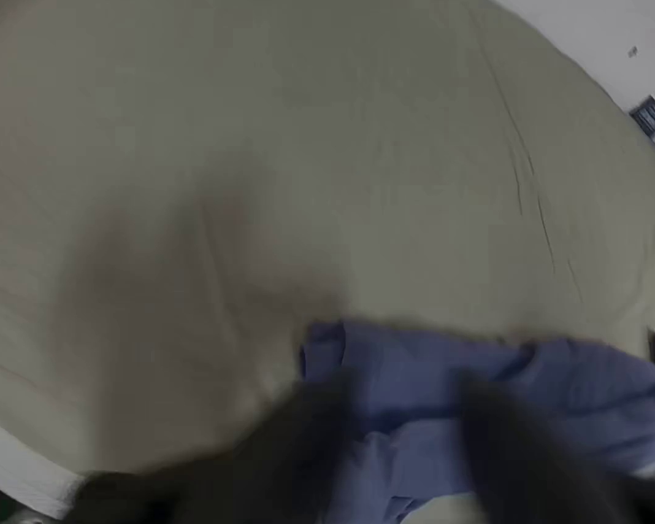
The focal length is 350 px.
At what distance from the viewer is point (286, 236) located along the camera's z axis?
0.207 meters

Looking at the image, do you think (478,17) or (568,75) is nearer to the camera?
(478,17)

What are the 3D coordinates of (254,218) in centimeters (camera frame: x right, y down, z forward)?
(-4.4, -2.5, 20.3)

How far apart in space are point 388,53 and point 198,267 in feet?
0.930

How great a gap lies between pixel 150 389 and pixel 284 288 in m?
0.090

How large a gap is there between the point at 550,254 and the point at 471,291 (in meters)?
0.129

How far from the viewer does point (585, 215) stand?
35.7 cm

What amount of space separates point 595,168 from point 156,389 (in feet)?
2.023

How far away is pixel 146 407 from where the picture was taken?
0.147 m

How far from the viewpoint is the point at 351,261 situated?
0.216m

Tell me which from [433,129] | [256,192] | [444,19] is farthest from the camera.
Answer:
[444,19]

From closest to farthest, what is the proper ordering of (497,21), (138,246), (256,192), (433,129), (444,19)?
(138,246) < (256,192) < (433,129) < (444,19) < (497,21)

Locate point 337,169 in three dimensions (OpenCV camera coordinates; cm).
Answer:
(0.6, -6.4, 23.7)

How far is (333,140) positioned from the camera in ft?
0.803

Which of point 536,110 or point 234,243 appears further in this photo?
point 536,110

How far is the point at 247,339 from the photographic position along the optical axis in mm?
178

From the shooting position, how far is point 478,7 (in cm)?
50.0

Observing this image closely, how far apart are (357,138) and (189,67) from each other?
140 millimetres

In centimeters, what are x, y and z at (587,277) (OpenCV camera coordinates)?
(28.5, 2.4, 31.1)

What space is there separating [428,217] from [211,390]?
0.188 metres

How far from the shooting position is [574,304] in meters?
0.285

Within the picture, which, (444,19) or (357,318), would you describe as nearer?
(357,318)

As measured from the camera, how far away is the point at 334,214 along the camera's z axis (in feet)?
0.734
